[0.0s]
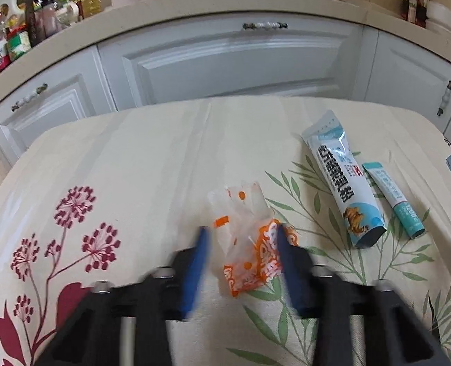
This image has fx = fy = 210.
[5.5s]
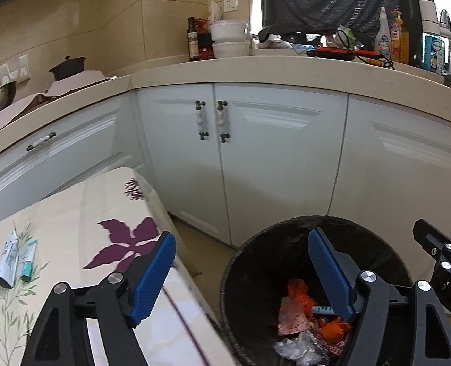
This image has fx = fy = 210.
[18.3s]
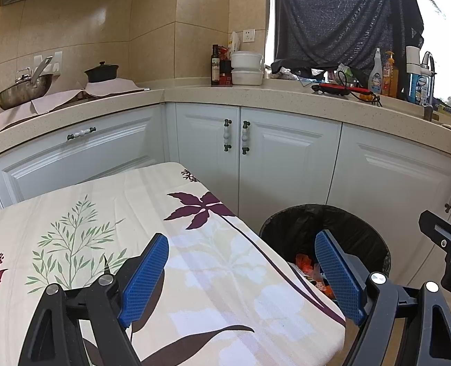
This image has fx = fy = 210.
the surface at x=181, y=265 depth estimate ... 24.5 centimetres
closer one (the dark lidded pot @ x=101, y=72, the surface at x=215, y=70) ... the dark lidded pot @ x=101, y=72
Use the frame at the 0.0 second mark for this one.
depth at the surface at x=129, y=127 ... 25.8 centimetres
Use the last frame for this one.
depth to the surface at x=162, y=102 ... 87.9 centimetres
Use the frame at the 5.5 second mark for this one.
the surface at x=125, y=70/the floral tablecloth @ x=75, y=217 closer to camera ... the floral tablecloth @ x=75, y=217
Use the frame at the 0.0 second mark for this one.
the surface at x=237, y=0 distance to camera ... 34.1 centimetres
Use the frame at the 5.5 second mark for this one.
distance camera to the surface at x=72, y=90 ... 54.7 centimetres
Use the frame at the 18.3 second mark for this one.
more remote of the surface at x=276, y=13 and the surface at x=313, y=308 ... the surface at x=276, y=13
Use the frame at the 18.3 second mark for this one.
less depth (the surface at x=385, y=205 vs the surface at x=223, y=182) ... the surface at x=385, y=205
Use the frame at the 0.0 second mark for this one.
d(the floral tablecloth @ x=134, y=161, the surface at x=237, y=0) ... 42.0 centimetres
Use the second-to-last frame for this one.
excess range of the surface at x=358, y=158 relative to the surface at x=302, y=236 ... 5.9 centimetres
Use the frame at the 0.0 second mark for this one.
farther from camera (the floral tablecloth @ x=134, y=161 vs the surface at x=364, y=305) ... the floral tablecloth @ x=134, y=161
